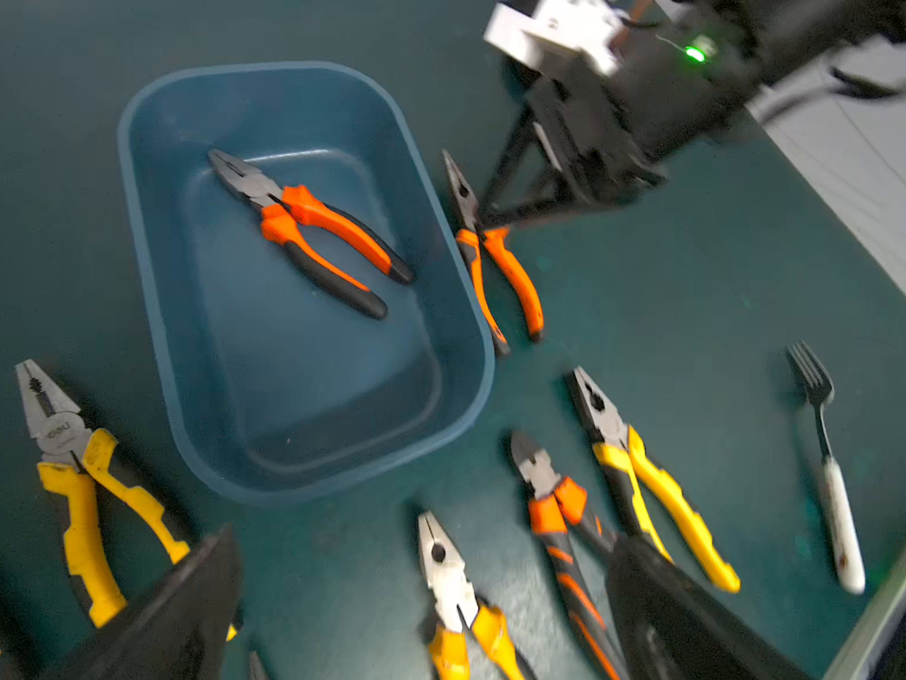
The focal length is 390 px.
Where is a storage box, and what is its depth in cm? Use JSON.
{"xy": [308, 395], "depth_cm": 25.2}
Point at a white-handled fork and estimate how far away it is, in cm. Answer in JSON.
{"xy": [841, 526], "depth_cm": 29.9}
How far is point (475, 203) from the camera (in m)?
0.314
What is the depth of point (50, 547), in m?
0.202
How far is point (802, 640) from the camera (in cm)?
27.9
